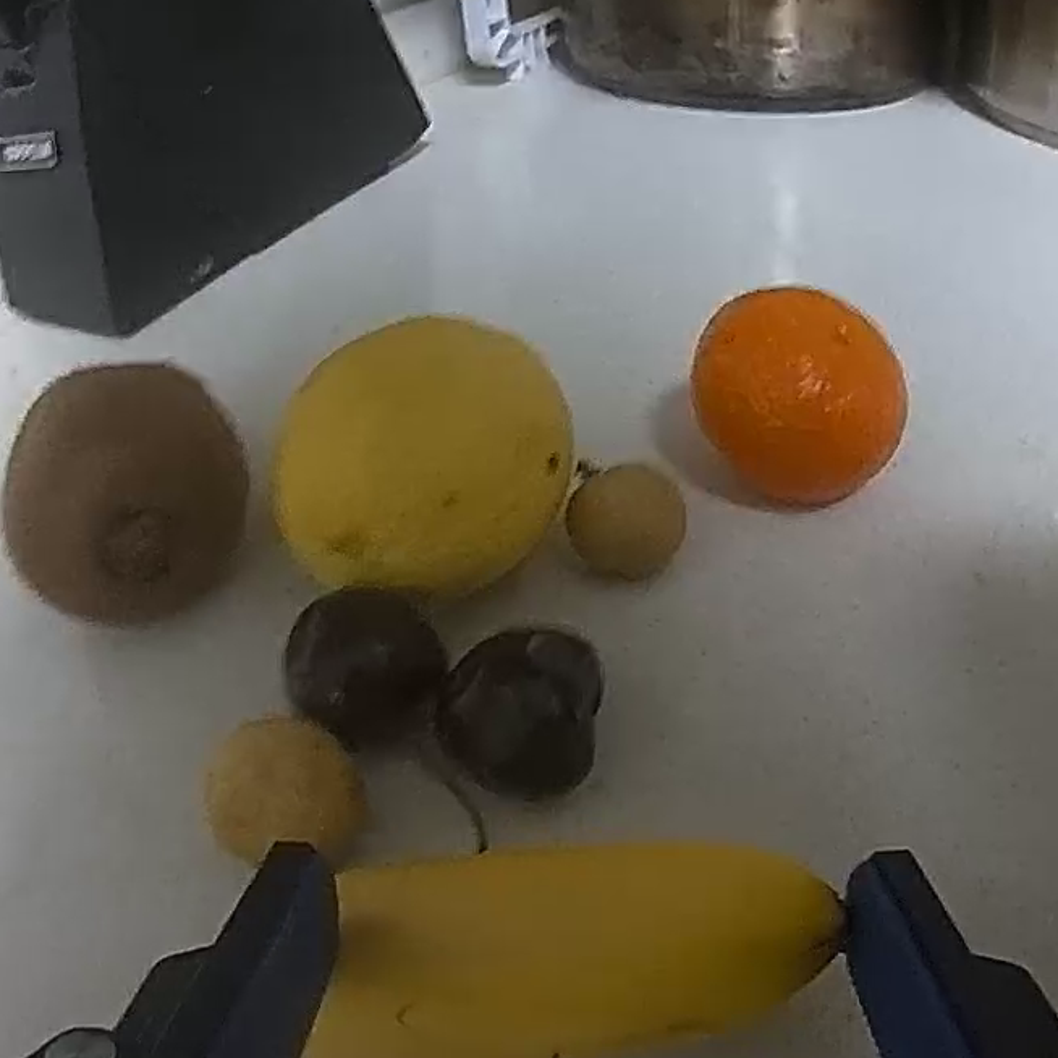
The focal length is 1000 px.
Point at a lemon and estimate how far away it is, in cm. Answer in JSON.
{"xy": [424, 457], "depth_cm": 16.5}
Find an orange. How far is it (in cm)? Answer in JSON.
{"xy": [799, 397], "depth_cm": 18.9}
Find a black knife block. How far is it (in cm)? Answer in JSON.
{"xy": [165, 0], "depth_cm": 24.9}
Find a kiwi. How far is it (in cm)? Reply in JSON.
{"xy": [125, 494], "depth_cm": 17.6}
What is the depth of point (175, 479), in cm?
18.1
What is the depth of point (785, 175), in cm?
34.7
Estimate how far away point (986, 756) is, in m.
0.164
